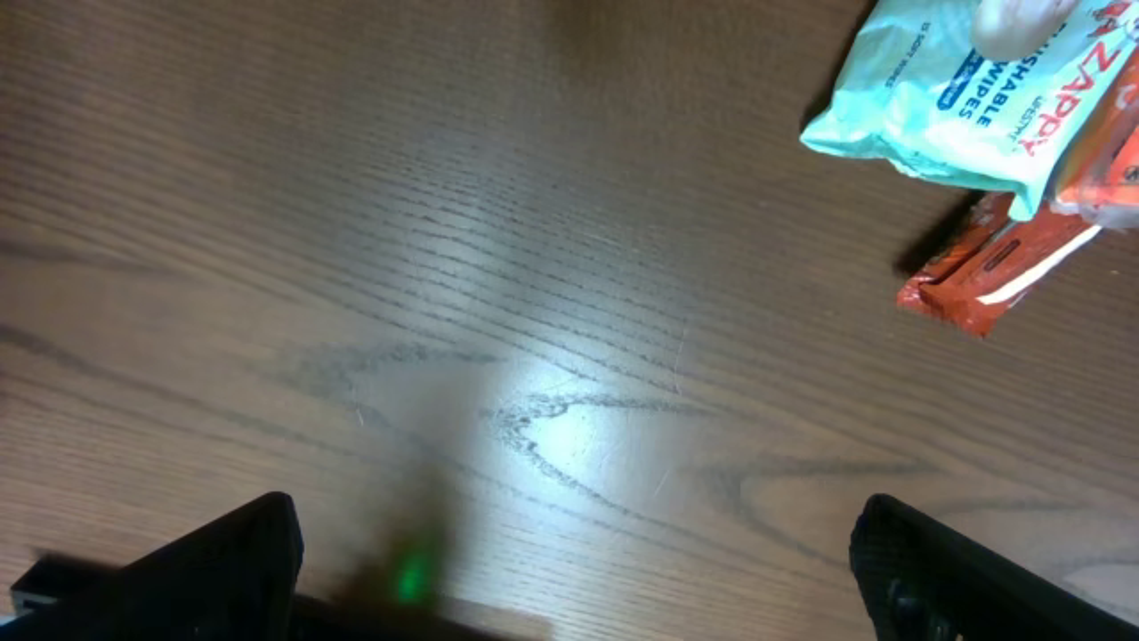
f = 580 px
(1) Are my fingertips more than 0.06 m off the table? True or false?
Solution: True
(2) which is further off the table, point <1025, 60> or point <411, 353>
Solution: Point <1025, 60>
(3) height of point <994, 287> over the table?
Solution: 0.020 m
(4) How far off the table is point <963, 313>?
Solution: 0.016 m
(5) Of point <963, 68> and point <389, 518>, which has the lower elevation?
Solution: Point <389, 518>
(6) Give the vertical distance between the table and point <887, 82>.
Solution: 0.021 m
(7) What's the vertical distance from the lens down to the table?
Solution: 0.230 m
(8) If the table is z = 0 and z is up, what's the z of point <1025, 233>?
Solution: 0.023 m
